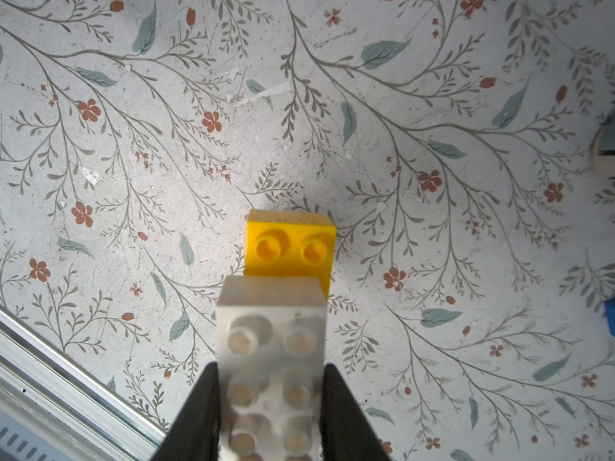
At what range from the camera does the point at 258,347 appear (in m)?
0.081

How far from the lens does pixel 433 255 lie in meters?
0.237

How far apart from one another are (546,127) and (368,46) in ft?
0.447

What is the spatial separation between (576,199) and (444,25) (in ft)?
0.508

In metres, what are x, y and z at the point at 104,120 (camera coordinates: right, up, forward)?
(-0.146, 0.074, 0.185)

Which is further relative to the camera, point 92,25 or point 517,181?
point 517,181

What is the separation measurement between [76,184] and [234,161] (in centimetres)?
12.2

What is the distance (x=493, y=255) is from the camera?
0.792 ft

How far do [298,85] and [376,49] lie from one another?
55 millimetres

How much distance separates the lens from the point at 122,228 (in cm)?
20.7

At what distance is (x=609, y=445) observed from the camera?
305mm

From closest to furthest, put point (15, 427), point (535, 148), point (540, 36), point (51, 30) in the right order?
point (51, 30) → point (540, 36) → point (535, 148) → point (15, 427)

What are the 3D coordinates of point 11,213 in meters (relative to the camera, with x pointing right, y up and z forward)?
(-0.233, 0.012, 0.195)

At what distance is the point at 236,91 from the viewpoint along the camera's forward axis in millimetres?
189

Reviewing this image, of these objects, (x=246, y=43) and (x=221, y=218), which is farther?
(x=221, y=218)

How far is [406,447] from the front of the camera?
0.290m

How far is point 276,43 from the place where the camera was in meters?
0.183

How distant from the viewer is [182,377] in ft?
0.819

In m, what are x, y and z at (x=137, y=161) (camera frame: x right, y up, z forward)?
(-0.127, 0.048, 0.195)

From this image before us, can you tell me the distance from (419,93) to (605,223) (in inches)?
6.73

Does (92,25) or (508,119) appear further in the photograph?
(508,119)

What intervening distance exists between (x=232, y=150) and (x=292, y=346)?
154mm

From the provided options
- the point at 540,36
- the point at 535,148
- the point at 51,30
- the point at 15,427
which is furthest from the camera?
the point at 15,427
